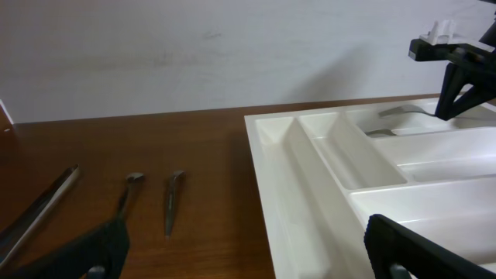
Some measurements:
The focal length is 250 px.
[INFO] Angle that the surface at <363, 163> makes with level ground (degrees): 78
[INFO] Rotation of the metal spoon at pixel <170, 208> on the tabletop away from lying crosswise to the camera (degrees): 85
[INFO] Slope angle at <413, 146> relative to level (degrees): 78
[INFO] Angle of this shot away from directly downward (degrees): 59
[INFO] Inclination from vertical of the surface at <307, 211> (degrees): 88
